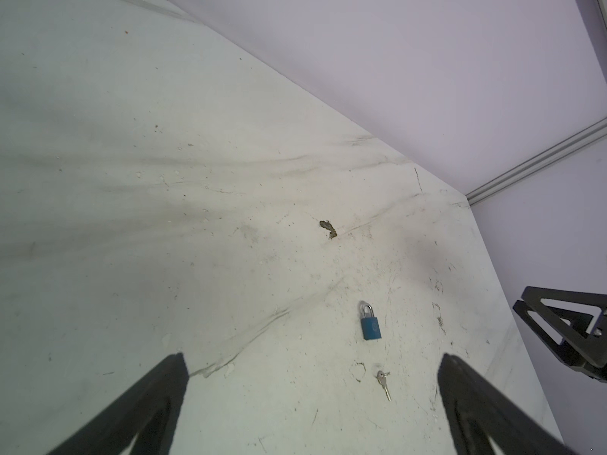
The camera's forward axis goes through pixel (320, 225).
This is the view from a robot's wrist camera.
**Question:** Using the camera's axis convention (x forward, y left, z up), give the vector in m that goes from the gripper's fingertips to the padlock.
**Answer:** (0.228, -0.068, -0.062)

**Question:** If the gripper's fingertips are the origin and the axes are the camera's (x forward, y left, z up), what are the dark stain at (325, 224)'s coordinates in m?
**Answer:** (0.271, -0.015, 0.052)

**Question:** where's the silver key relative to the fingertips? xyz in m, axes x forward, y left, z up
**Answer:** (0.217, -0.081, -0.119)

